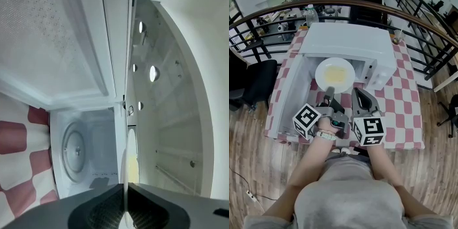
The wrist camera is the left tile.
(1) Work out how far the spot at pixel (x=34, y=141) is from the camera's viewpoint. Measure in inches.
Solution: ~9.0 inches
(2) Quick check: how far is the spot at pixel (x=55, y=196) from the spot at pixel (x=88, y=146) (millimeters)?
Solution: ~290 millimeters
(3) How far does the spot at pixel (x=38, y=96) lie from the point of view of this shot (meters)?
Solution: ~0.206 meters
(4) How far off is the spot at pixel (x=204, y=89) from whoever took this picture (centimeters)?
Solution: ~104.9 centimeters
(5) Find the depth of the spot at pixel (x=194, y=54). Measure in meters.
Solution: ~1.184 meters
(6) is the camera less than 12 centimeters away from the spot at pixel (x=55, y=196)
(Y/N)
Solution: N
